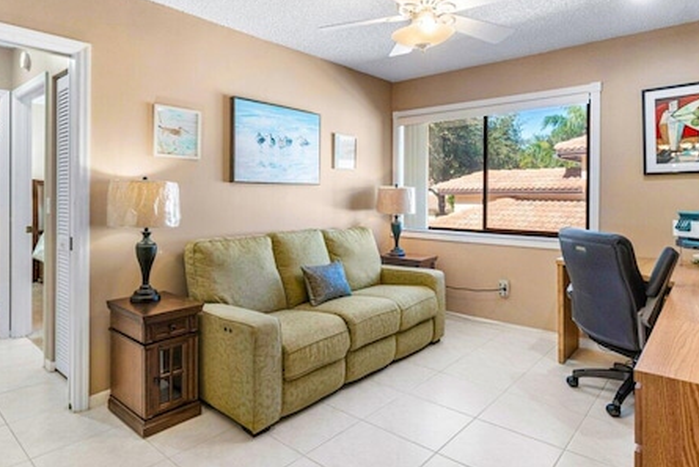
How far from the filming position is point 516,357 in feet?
11.4

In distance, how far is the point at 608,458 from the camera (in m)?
2.26

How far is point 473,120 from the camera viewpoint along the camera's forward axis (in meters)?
4.46

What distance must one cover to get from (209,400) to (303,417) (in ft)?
1.81

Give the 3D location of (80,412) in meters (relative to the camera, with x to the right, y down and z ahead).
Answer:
(-1.55, 1.02, 2.50)

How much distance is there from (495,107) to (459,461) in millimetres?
3071

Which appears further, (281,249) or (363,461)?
(281,249)

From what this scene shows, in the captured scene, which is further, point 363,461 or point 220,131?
point 220,131

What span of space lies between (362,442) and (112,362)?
1535 mm

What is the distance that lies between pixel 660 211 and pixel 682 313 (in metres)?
2.12

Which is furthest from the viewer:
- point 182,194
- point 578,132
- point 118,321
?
point 578,132

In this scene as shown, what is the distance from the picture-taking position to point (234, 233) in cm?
329

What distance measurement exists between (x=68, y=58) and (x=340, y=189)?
2.48 metres

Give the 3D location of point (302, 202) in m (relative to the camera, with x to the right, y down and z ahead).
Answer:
(-0.43, -0.29, 3.83)

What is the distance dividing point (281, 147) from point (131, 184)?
1458 millimetres

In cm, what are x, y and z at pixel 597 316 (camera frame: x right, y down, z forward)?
(145, 48, 273)

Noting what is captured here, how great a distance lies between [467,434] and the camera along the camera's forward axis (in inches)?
95.2

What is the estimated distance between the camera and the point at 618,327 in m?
2.63

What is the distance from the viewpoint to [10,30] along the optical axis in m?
2.05

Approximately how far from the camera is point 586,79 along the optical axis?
3.64 metres

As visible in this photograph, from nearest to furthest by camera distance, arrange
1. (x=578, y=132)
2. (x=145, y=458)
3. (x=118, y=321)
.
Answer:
(x=145, y=458) → (x=118, y=321) → (x=578, y=132)

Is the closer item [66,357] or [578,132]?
[66,357]

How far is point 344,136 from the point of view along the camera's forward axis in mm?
4213
